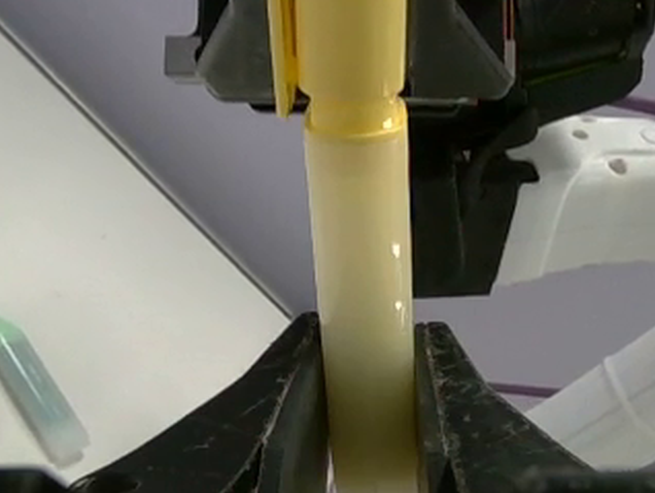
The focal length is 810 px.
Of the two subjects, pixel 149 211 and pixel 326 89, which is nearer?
pixel 326 89

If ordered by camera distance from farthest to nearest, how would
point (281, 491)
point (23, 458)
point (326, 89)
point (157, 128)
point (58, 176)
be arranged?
point (157, 128) → point (58, 176) → point (23, 458) → point (326, 89) → point (281, 491)

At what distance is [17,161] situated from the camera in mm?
604

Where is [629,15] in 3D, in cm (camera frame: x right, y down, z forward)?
(9.9, -7.6, 25.6)

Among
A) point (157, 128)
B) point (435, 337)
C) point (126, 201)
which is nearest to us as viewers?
point (435, 337)

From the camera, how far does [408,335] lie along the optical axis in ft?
0.408

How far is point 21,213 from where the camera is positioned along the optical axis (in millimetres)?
572

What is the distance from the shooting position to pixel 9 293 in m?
0.515

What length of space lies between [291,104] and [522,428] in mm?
55

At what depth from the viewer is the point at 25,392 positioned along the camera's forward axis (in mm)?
464

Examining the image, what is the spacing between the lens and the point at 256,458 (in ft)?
0.277

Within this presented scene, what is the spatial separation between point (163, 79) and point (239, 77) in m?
0.602

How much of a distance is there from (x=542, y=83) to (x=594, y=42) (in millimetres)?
23

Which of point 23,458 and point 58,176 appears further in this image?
point 58,176

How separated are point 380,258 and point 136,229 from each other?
566mm

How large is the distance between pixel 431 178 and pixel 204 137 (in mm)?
518

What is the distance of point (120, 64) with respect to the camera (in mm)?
752

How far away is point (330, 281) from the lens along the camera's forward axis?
11.8cm

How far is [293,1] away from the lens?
10.8 centimetres

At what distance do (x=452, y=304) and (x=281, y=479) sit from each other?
0.711 metres

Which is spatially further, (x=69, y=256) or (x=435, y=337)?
(x=69, y=256)

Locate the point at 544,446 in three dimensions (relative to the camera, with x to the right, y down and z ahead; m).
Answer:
(0.023, 0.021, 0.083)

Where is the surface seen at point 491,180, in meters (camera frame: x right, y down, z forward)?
(0.060, -0.024, 0.289)
